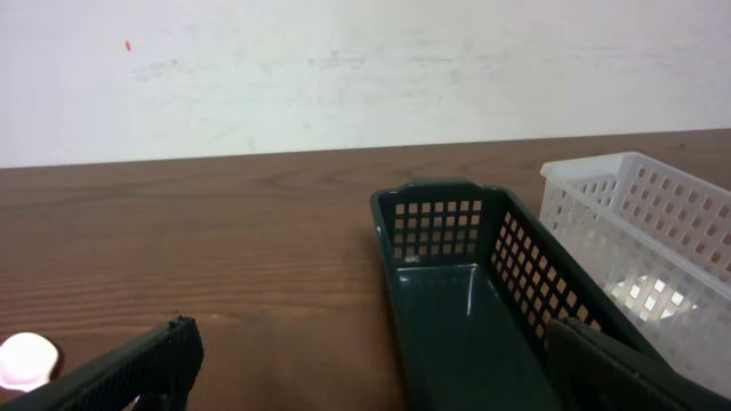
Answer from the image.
lens-to-surface at (314, 19) distance (m)	0.518
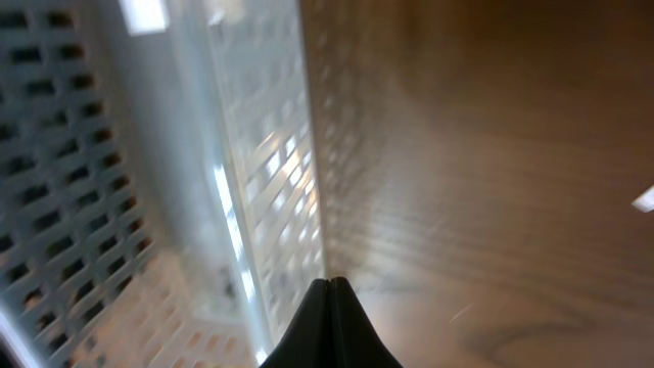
lens-to-surface at (457, 325) distance (m)	0.188
